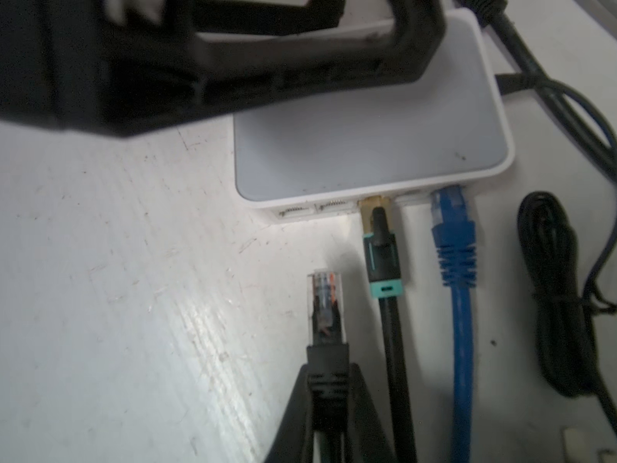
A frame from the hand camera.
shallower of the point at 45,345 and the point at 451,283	The point at 451,283.
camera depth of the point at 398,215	10.8 centimetres.
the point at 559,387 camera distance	7.9 centimetres.
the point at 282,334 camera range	10.5 centimetres.
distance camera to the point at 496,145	8.6 centimetres.
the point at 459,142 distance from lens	8.8 centimetres.
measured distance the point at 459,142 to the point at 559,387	8.3 centimetres.
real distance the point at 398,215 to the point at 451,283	3.3 centimetres.
